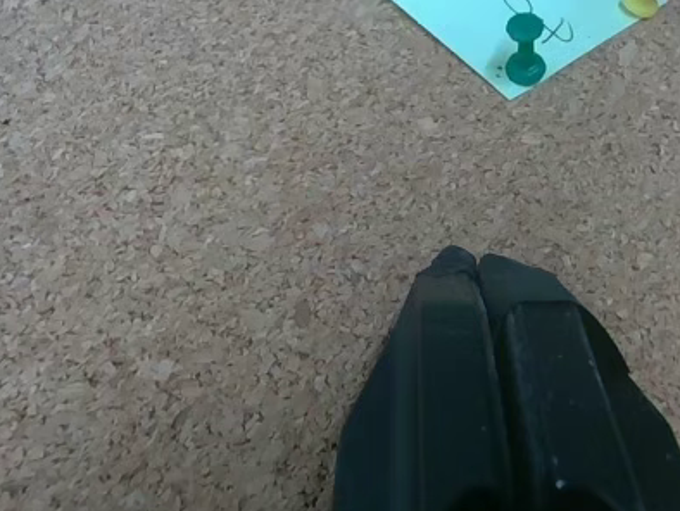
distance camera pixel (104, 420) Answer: The camera is 9.8 centimetres from pixel (104, 420).
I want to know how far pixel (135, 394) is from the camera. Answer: Depth: 10.0 centimetres.
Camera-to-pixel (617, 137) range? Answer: The depth is 12.0 centimetres.
